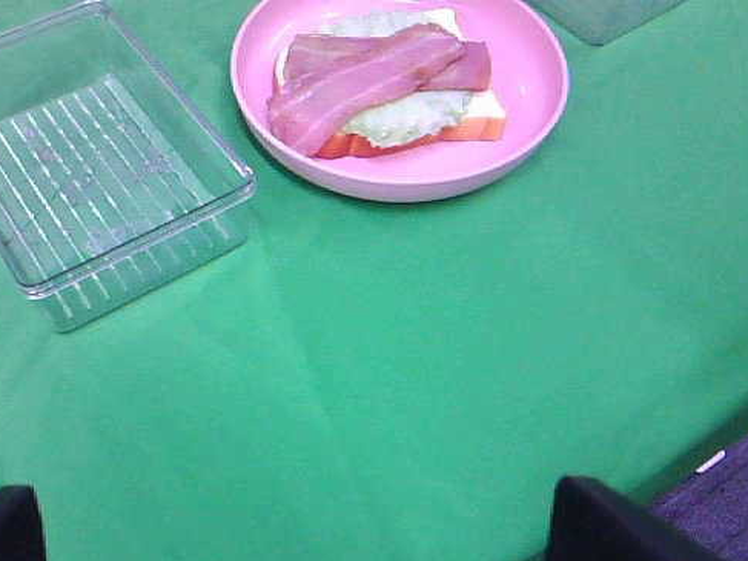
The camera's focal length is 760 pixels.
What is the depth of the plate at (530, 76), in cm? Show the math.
Real size ≈ 19.9 cm
Opposite edges: (238, 101), (565, 101)
Size in pixels = 565 - 238 = 327 px
Depth = focal length × real size / size in pixels = 760 × 19.9 / 327 = 46.3 cm
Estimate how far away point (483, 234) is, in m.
0.45
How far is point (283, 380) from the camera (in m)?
0.40
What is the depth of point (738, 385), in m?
0.40
